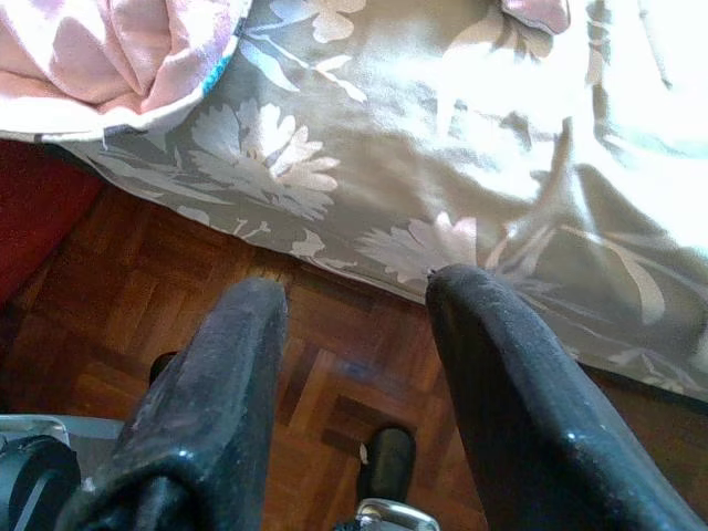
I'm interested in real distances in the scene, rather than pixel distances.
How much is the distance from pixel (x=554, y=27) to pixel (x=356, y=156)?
Somewhere around 13.7 cm.
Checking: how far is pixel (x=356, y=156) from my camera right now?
I'd estimate 28.8 cm.
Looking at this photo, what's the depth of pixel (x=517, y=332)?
6.8 cm.
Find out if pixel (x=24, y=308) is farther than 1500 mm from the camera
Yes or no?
No
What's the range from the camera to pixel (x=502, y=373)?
Roughly 6.5 cm from the viewpoint.
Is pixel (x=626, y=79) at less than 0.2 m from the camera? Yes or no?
No
